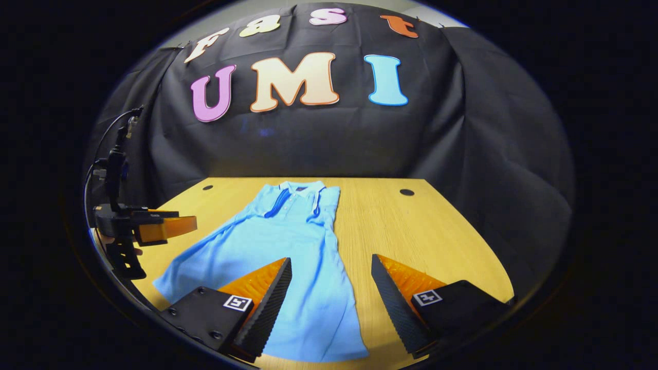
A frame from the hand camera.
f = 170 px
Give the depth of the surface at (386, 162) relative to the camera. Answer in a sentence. The z-distance from the camera to the surface at (386, 162) is 656 mm.
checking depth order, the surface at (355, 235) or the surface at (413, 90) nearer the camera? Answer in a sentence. Looking at the surface at (355, 235) and the surface at (413, 90), what sits nearer the lens is the surface at (355, 235).
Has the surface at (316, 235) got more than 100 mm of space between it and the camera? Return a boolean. True
